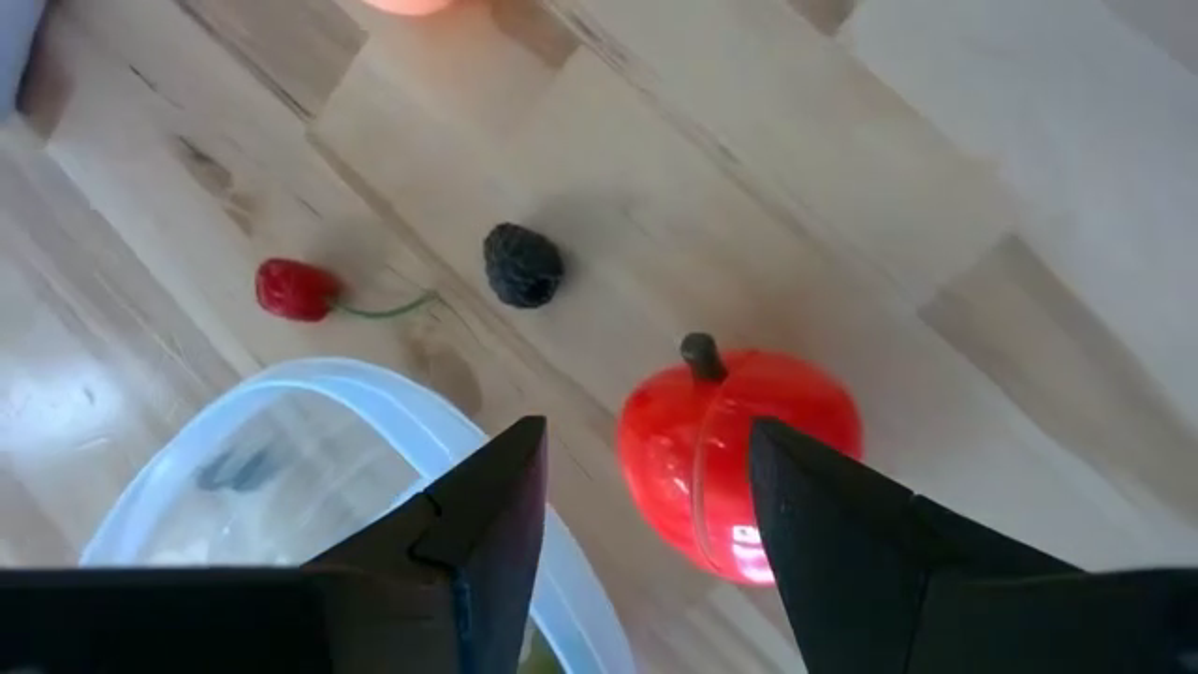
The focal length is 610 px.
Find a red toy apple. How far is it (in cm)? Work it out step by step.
Position in the image: (687, 414)
Edge pixels: (667, 539), (791, 358)
Span in pixels = sqrt((791 - 667)**2 + (539 - 358)**2) = 219 px
Actual span ~ 5.2 cm
Distance from the camera = focal length * actual span / span in pixels = 610 * 5.2 / 219 = 14.5 cm
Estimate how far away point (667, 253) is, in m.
0.180
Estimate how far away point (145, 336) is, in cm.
24.5
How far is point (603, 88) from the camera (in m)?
0.181
